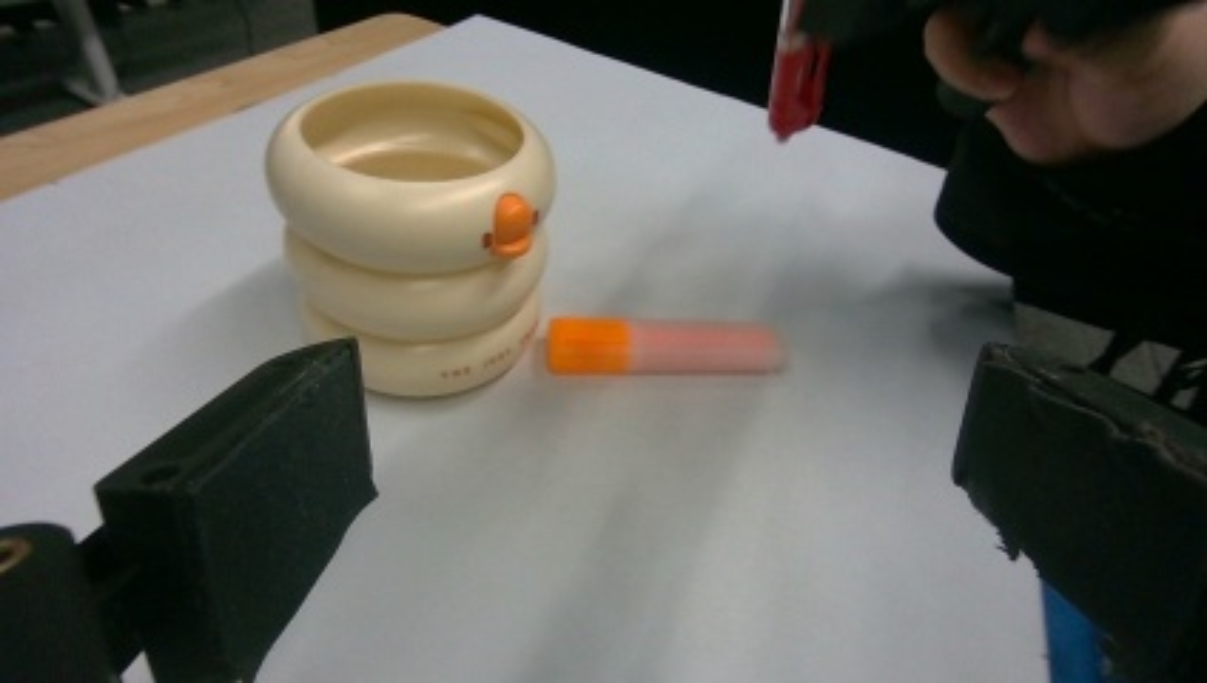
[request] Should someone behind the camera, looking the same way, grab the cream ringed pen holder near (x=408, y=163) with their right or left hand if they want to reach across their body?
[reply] right
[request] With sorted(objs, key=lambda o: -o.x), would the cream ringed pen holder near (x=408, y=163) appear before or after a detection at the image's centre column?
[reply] after
